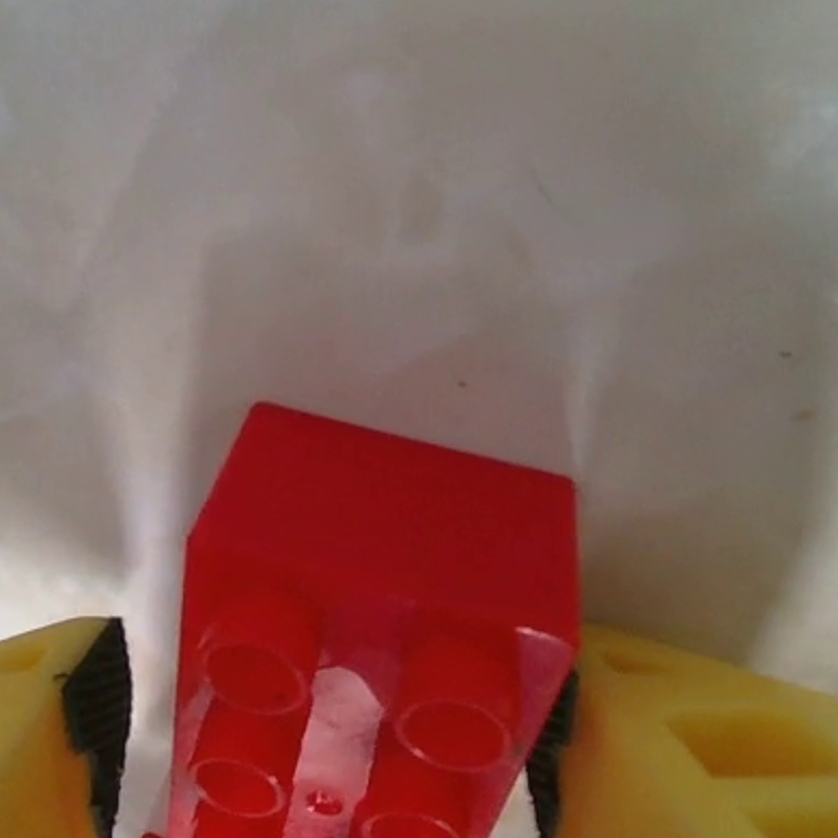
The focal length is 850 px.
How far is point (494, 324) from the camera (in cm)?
7.2
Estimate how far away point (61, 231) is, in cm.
7.7
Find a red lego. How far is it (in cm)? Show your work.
Pixel: (378, 630)
Edge pixels: (183, 623), (575, 650)
Size in the image = sqrt((575 - 183)**2 + (650 - 623)**2) = 393 px
Physical size ~ 3.2 cm
Distance = focal length * physical size / size in the image = 850 * 3.2 / 393 = 6.9 cm
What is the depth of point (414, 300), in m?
0.073
